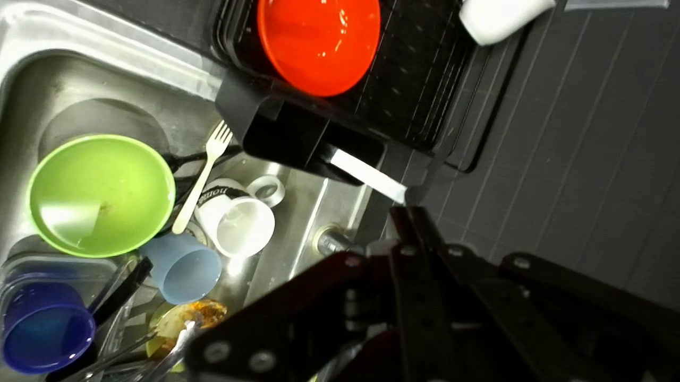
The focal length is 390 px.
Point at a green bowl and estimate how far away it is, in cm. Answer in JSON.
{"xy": [101, 196], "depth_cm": 47.8}
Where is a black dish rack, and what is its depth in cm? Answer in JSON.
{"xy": [409, 89], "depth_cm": 54.6}
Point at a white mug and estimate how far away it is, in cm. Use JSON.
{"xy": [234, 218], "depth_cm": 55.9}
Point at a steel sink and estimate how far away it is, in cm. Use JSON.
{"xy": [127, 53], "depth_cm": 36.4}
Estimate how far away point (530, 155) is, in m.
0.52
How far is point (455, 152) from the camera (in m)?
0.59
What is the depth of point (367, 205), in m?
0.61
